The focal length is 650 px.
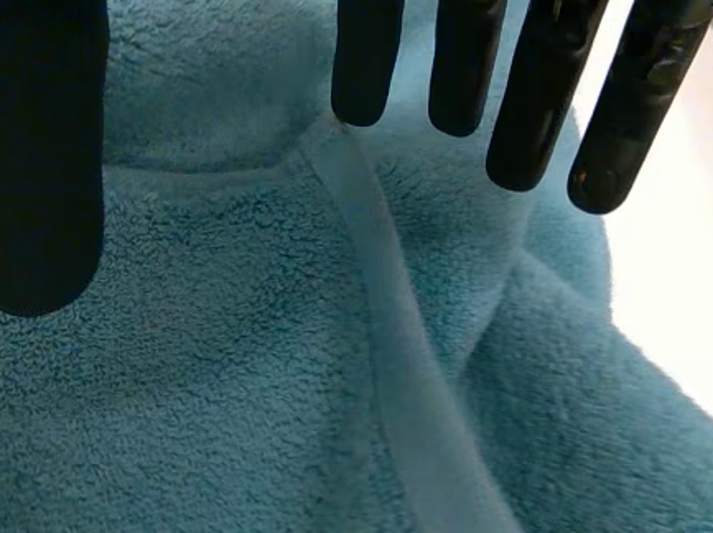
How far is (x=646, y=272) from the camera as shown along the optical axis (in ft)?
1.199

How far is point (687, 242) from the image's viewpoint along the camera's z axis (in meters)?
0.406

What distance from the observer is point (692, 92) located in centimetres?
49.8

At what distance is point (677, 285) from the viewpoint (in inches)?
15.06

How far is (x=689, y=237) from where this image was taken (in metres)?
0.410

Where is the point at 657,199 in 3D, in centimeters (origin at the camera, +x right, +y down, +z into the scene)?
(18.7, -4.1, 39.9)

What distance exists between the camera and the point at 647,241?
0.375 metres

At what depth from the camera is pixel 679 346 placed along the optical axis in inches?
14.36

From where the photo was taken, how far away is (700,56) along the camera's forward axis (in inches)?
21.45

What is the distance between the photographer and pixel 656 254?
0.378 meters
